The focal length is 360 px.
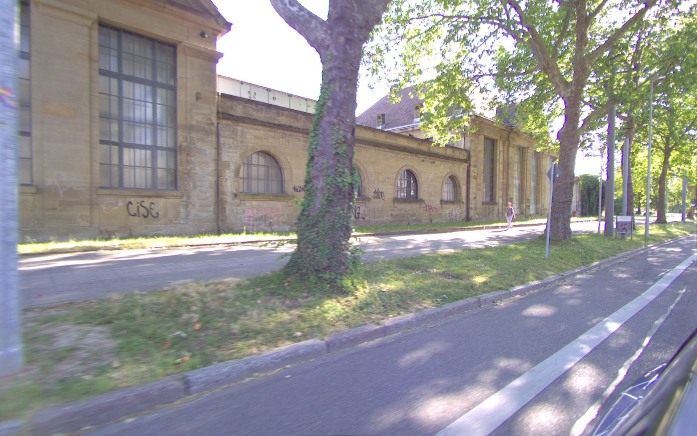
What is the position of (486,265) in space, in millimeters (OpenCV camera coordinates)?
(3623, 1247, 9132)

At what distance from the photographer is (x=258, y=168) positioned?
52.4ft

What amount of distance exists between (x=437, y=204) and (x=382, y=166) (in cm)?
605

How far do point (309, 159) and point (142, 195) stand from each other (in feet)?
29.5

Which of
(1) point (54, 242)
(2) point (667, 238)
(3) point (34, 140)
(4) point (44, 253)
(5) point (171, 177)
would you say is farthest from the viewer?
(2) point (667, 238)

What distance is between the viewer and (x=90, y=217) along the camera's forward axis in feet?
37.6

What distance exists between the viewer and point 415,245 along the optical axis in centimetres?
1244

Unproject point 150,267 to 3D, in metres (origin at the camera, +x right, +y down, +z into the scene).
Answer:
(-3.83, 1.01, 7.14)

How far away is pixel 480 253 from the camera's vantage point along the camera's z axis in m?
10.9

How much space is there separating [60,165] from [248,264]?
295 inches

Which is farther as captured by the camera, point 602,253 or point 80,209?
point 602,253

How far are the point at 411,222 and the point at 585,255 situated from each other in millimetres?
11718

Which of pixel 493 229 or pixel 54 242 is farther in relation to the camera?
pixel 493 229

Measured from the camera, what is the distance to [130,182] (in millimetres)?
12487

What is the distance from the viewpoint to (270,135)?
15929mm

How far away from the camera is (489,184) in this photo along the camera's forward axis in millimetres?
30278

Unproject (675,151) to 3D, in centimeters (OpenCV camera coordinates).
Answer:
(3035, -547, 3301)

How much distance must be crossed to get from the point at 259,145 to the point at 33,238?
8159 mm

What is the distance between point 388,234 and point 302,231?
10.2 m

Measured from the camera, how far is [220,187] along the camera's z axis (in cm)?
1441

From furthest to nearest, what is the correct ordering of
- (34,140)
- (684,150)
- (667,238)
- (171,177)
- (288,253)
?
1. (684,150)
2. (667,238)
3. (171,177)
4. (34,140)
5. (288,253)

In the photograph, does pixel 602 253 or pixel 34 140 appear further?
pixel 602 253

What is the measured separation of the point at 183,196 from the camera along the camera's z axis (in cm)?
1335
